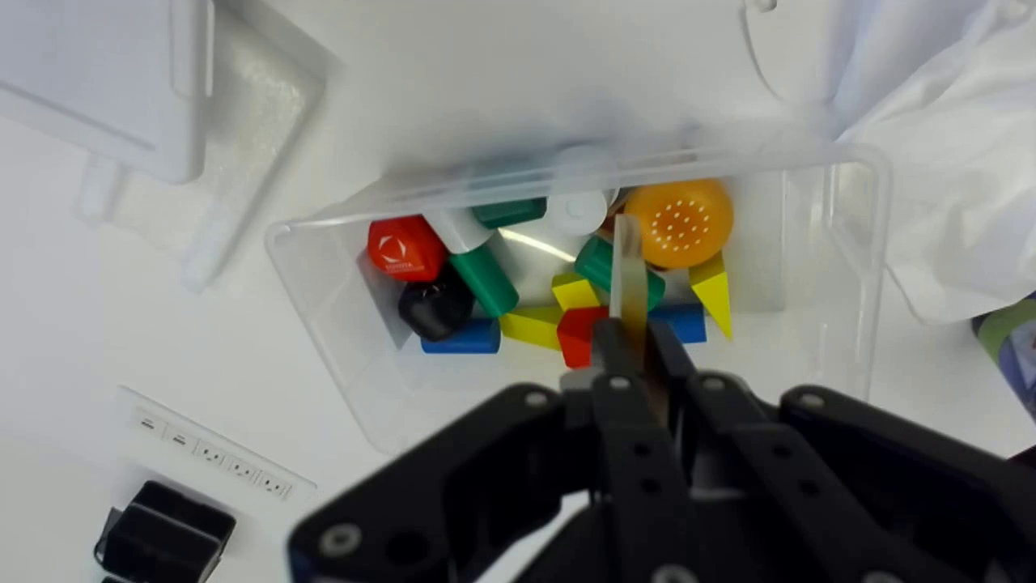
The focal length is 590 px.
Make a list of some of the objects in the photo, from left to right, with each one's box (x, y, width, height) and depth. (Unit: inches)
1. white power strip: [119, 386, 197, 115]; 25.8 in
2. clear plastic bin: [266, 129, 624, 324]; 15.9 in
3. red block: [367, 215, 81, 67]; 15.5 in
4. black round object: [397, 263, 77, 79]; 16.2 in
5. white cylinder: [423, 208, 70, 46]; 15.2 in
6. green cylinder: [449, 244, 70, 73]; 16.2 in
7. yellow block: [499, 307, 64, 44]; 17.5 in
8. white cylinder: [546, 146, 72, 89]; 14.2 in
9. yellow block: [551, 273, 50, 37]; 16.7 in
10. green cylinder: [575, 236, 90, 75]; 15.7 in
11. orange round shaker: [623, 179, 110, 90]; 14.1 in
12. yellow block: [689, 253, 43, 86]; 15.4 in
13. white plastic bag: [839, 0, 197, 322]; 11.9 in

